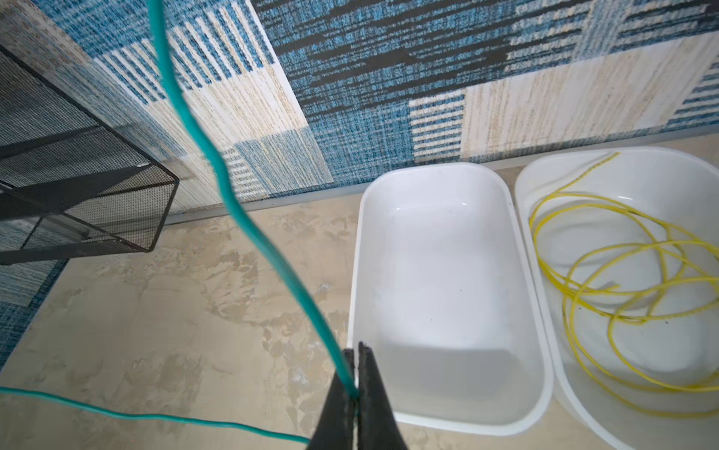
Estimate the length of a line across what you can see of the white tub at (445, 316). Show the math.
Physical span ≈ 16.7 cm
Edges: (349, 325), (533, 285)
Span in pixels = √((533 − 349)² + (325 − 285)²) = 188 px
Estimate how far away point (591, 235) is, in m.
0.282
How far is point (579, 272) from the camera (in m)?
0.268
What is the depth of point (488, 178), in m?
0.286
